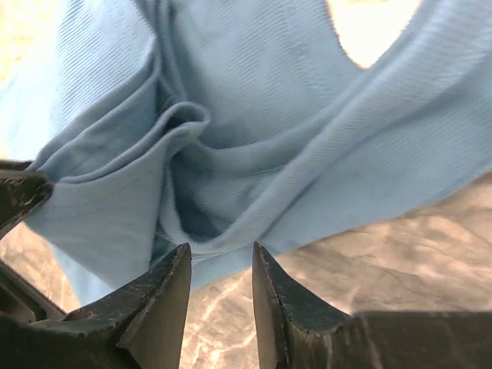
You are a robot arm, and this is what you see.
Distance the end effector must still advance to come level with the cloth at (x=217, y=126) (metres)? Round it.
Roughly 0.07 m ahead of the tips.
